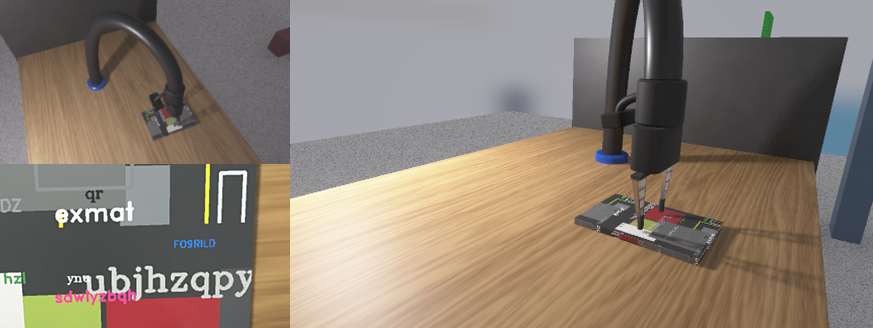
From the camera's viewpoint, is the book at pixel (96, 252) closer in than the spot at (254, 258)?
Yes
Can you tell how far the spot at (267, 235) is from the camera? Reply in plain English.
Its depth is about 0.168 m.
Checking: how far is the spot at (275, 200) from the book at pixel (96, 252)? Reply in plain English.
Estimated: 0.088 m.
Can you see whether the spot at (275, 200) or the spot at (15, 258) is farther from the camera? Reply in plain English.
The spot at (275, 200), it's more distant.
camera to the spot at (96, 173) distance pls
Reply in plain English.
Close to 0.141 m.
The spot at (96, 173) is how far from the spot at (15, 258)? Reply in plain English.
It comes to 0.051 m.
